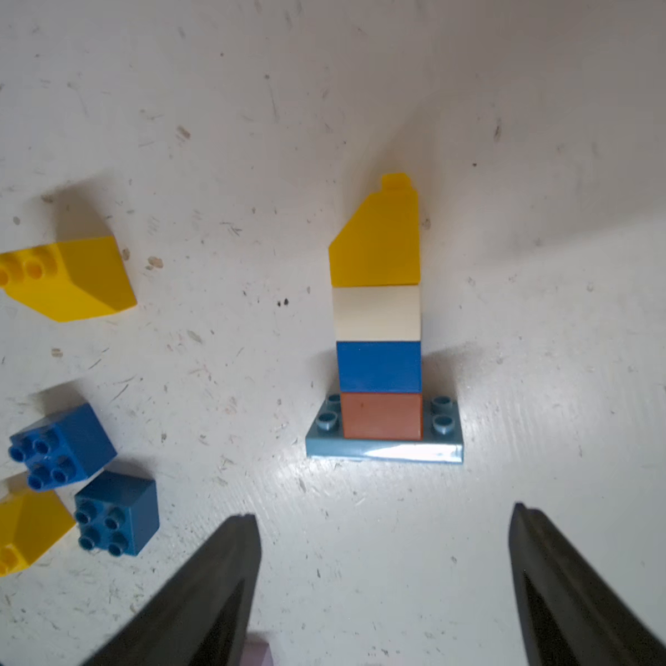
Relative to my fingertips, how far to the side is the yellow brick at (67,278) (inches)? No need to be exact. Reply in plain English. For the fingers to line up with the yellow brick at (67,278), the hand should shift 5 inches to the left.
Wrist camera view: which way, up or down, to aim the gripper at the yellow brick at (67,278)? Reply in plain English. To be aimed dead at the yellow brick at (67,278), I should move in my camera view up.
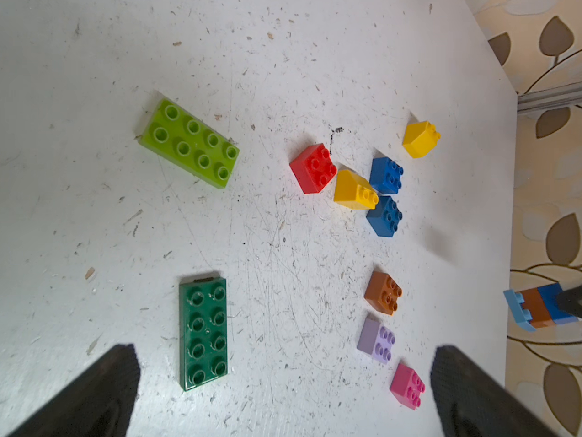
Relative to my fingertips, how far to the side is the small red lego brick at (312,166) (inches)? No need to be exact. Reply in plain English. For the fingers to line up with the small red lego brick at (312,166), the hand should shift 1 inch to the right.
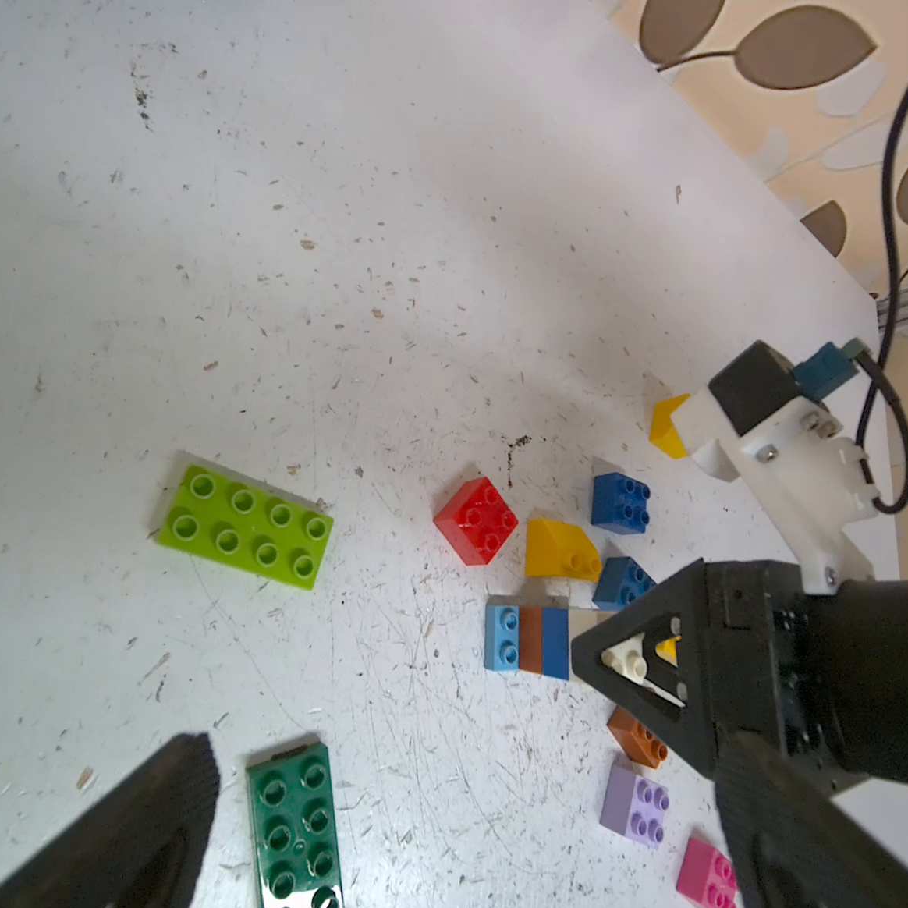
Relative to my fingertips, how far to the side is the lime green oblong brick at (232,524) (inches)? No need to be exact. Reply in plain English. For the fingers to line up with the lime green oblong brick at (232,524), the hand should shift 4 inches to the left.
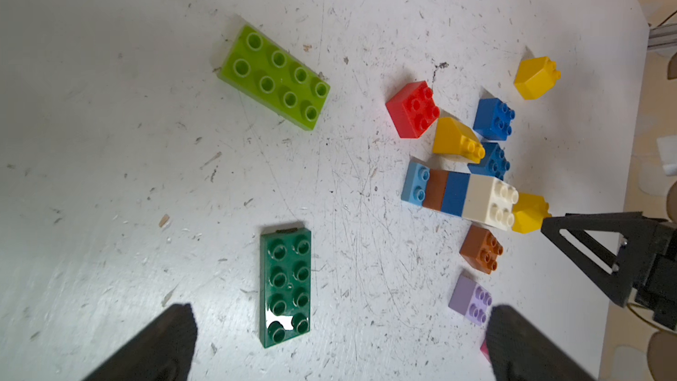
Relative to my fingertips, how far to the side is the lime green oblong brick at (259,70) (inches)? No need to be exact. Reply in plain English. For the fingers to line up with the lime green oblong brick at (259,70), the hand should shift 2 inches to the left.
